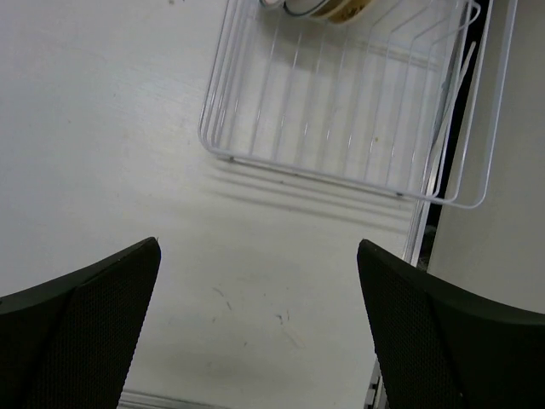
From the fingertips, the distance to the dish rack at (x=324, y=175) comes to 31 centimetres.
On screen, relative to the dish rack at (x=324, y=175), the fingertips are lower.
